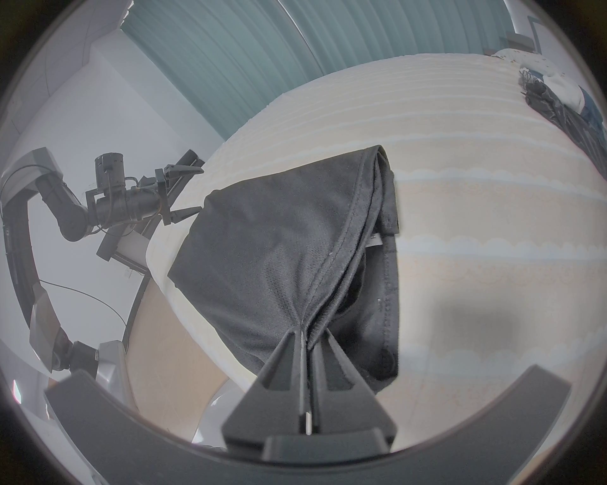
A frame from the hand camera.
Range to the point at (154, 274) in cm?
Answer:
34 cm
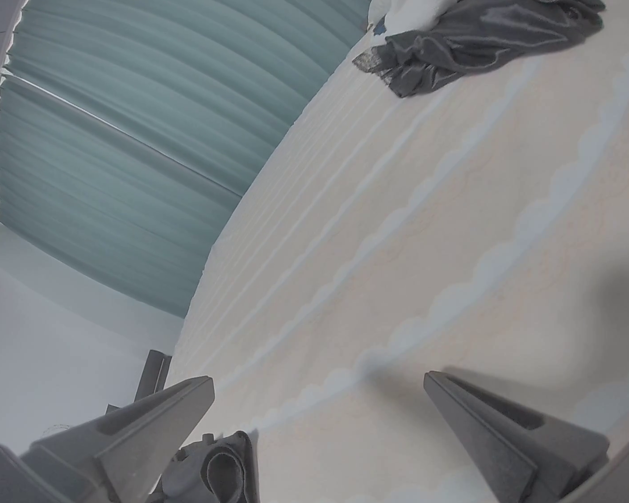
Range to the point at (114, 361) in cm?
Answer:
158 cm
